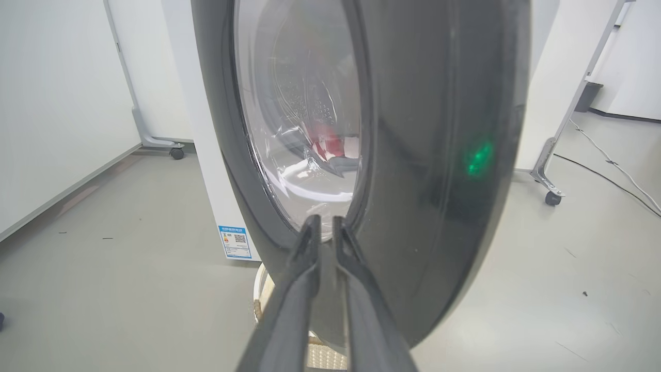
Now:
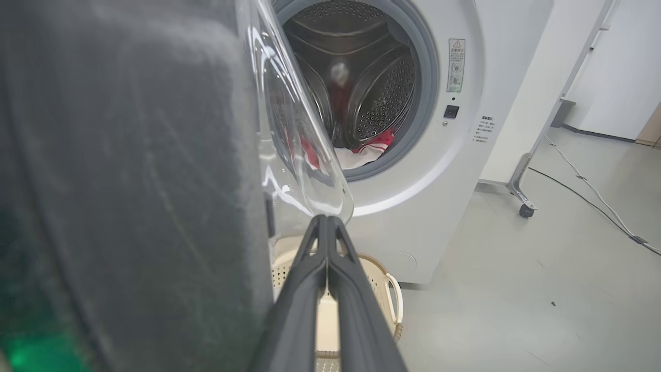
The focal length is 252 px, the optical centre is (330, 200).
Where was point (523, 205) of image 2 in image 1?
[550, 193]
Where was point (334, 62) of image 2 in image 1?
[344, 55]
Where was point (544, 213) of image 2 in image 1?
[572, 200]
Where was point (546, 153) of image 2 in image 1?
[572, 138]
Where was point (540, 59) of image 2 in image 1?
[561, 38]
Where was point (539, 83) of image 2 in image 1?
[561, 63]
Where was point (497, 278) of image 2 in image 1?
[522, 269]
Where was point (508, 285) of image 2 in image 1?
[535, 275]
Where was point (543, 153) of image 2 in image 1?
[569, 139]
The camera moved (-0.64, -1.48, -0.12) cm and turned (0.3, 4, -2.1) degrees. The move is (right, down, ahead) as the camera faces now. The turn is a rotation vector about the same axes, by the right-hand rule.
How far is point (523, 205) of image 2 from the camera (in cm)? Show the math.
Match in image 1: (550, 193)
Lens distortion: too large to triangulate
Depth ≈ 105.9 cm
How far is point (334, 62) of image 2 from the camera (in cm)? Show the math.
Match in image 1: (344, 55)
Lens distortion: small
Corrected for the turn = (344, 55) rotated by (-0.3, -4, 2.1) degrees = (332, 57)
Parallax in y = 57 − 62 = -5 px, too small to triangulate
Depth ≈ 67.8 cm
